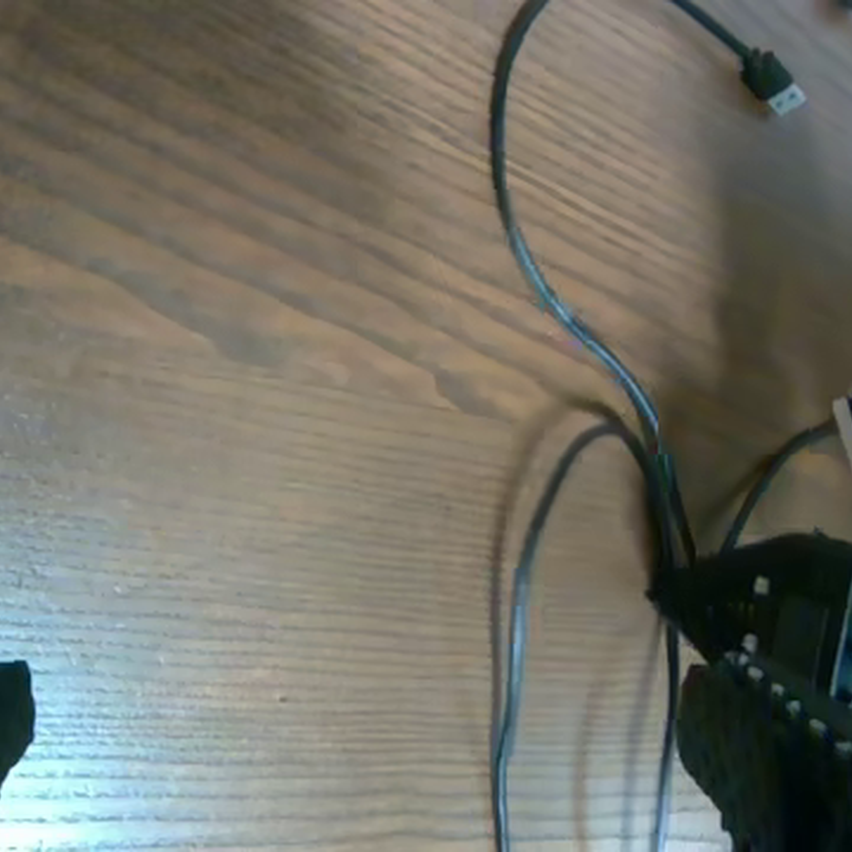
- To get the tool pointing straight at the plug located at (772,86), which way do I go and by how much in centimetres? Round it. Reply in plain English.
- Move 18 cm right and 6 cm up to align with the plug located at (772,86).
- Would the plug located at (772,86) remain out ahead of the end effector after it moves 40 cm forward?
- Nope
